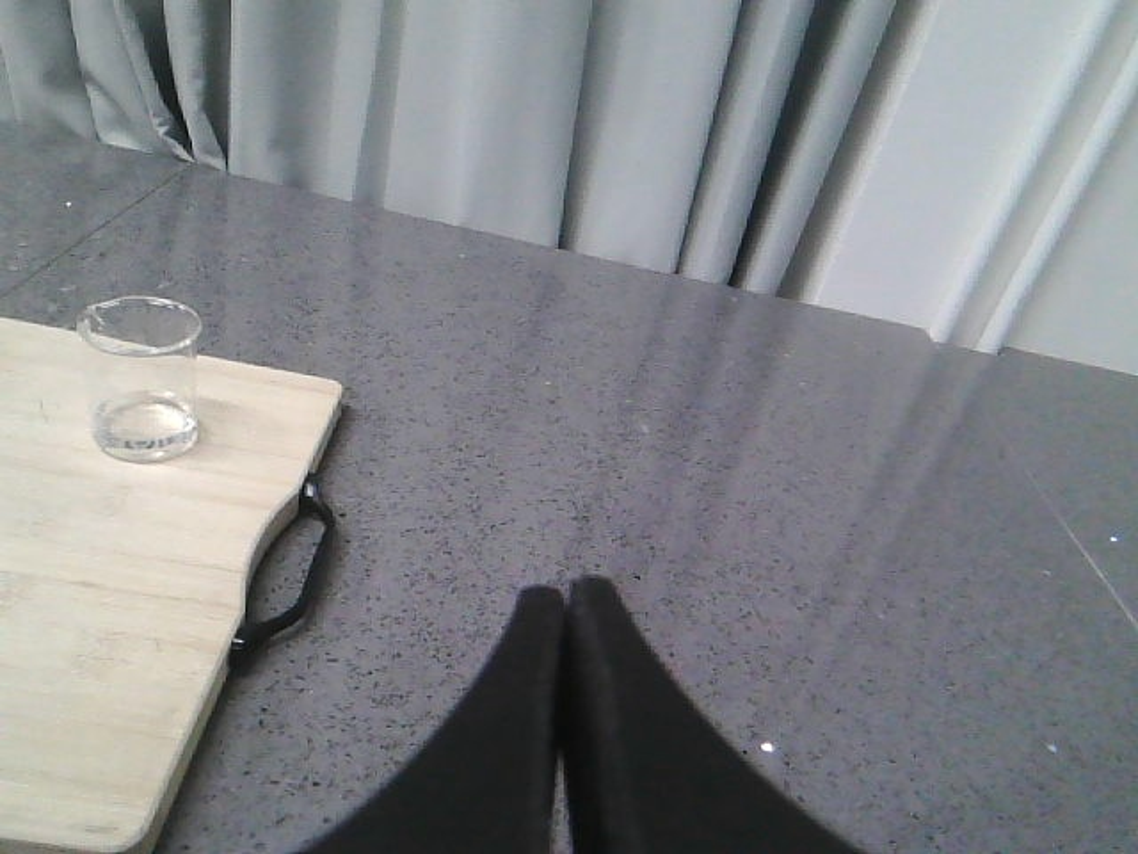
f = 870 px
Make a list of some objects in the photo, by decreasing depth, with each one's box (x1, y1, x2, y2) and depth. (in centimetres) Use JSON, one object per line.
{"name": "white curtain", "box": [0, 0, 893, 292], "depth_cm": 73.0}
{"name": "clear glass cup", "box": [76, 295, 203, 463], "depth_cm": 36.8}
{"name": "wooden cutting board", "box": [0, 318, 341, 854], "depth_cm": 33.1}

